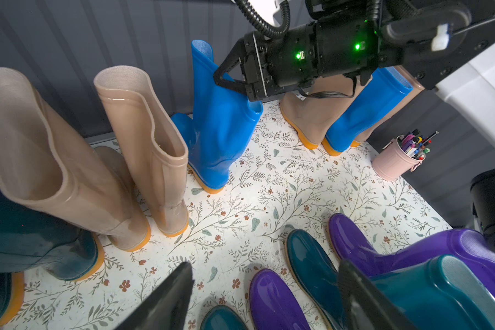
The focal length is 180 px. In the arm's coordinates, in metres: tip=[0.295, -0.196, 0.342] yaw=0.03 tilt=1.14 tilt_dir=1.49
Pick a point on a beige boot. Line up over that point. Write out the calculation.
Beige boot: at (70, 181)
Where the gripper would land: (224, 303)
Offset right in the picture ≈ -0.154 m
Offset up in the picture ≈ 0.066 m
Picture right, in the arm's axes = (cos(yaw), sin(yaw)) = (cos(0.03), sin(0.03)) = (1.000, 0.030)
Picture up, in the arm's axes = (-sin(yaw), cos(yaw)) = (-0.030, 1.000)
Move = offset right × picture right + offset up × picture up = -0.154 × (1.000, 0.030) + 0.066 × (-0.030, 1.000) = (-0.156, 0.061) m
Target = tip + move = (0.295, -0.196) + (-0.156, 0.061) = (0.139, -0.135) m
Distance to move = √((-0.156)² + 0.061²) = 0.168 m
Lined up before the move (within 0.02 m)? 0.168 ≥ 0.02, so no
